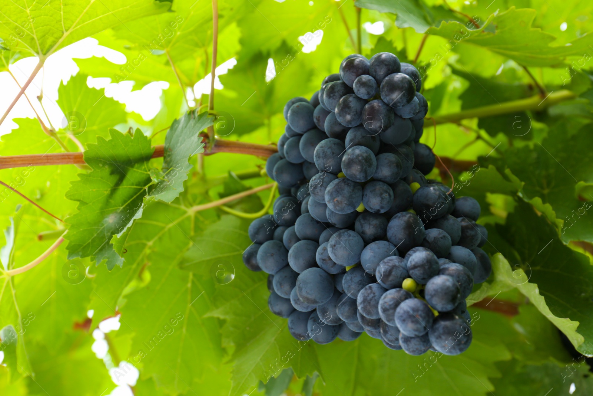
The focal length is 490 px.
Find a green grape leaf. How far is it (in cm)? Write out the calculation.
Position in the image: (108, 195)
Opposite edges: (85, 256), (137, 130)
Size in pixels = √((137 - 85)² + (256 - 130)²) = 136 px
Real size ≈ 7.1 cm
Depth = focal length · real size / size in pixels = 490 · 7.1 / 136 = 25.6 cm
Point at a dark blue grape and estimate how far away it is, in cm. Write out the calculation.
Position in the image: (405, 231)
Opposite edges: (402, 212), (408, 250)
Size in pixels = √((408 - 402)² + (250 - 212)²) = 38 px
Real size ≈ 1.6 cm
Depth = focal length · real size / size in pixels = 490 · 1.6 / 38 = 20.6 cm
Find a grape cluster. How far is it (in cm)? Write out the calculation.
Position in the image: (366, 218)
Opposite edges: (343, 62), (395, 349)
Size in pixels = √((395 - 343)² + (349 - 62)²) = 292 px
Real size ≈ 13.2 cm
Depth = focal length · real size / size in pixels = 490 · 13.2 / 292 = 22.2 cm
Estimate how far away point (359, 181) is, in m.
0.21
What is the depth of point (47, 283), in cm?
33.9
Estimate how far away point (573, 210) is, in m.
0.29
